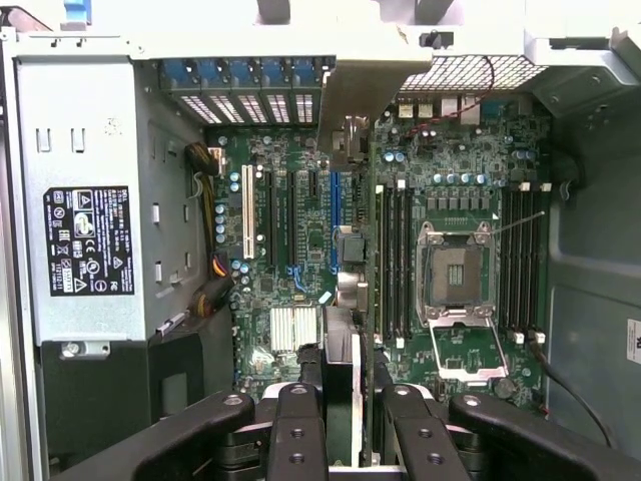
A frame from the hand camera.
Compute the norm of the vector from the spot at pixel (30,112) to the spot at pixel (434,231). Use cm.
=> 32.0
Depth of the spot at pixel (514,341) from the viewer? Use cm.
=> 37.1
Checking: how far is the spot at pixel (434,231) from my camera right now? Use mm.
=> 375
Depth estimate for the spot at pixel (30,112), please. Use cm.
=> 22.4
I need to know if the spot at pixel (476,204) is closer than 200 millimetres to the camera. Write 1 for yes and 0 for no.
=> 0
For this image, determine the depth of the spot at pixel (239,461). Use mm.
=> 98
